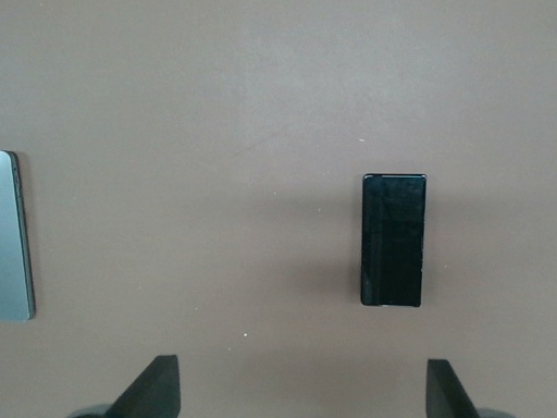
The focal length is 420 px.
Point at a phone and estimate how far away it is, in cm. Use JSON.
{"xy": [9, 294], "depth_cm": 51.8}
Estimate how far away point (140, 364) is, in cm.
53.9
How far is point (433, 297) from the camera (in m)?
0.509
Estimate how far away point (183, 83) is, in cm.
47.2
